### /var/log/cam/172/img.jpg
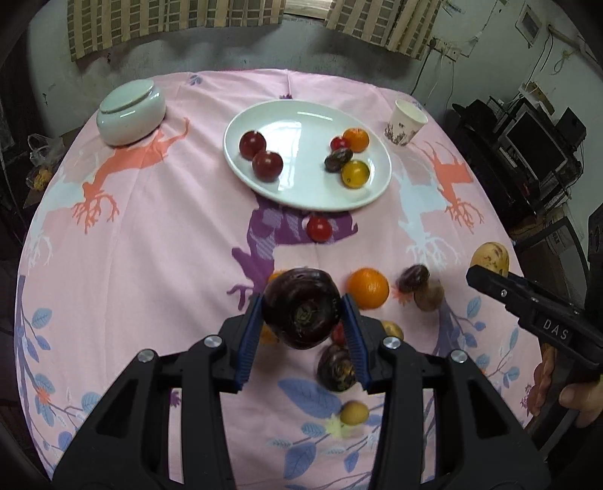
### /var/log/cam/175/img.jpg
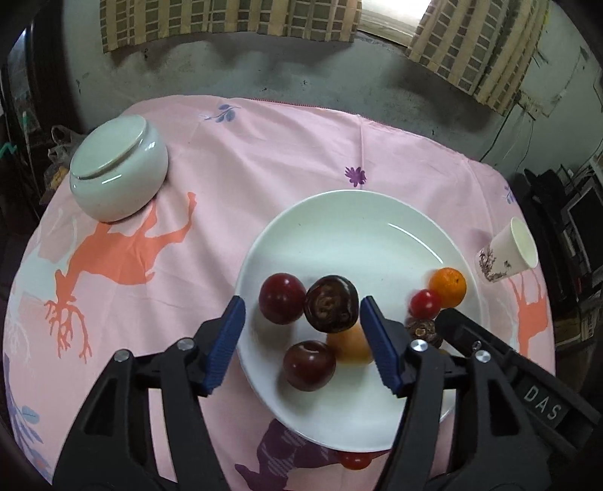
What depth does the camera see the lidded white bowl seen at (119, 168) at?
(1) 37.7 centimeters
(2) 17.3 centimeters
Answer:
(2)
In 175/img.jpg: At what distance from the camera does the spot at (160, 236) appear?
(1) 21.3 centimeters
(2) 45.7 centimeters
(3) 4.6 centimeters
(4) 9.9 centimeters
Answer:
(1)
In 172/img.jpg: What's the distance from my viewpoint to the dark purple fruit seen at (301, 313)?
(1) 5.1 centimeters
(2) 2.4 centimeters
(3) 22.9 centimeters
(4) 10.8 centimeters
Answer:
(4)
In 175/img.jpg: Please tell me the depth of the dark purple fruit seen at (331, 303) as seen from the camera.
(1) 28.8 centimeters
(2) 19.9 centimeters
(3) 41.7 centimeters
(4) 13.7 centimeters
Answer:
(4)
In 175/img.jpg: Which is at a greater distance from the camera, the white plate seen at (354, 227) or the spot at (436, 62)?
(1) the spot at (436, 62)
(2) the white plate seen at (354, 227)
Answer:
(1)
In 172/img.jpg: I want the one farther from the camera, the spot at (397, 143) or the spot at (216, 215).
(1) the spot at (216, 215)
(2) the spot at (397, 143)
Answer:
(2)
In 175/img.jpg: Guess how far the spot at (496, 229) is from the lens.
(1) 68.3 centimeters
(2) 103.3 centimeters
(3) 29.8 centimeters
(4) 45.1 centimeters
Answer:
(3)
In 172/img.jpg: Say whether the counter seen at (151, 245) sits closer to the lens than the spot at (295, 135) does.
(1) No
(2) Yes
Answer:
(2)
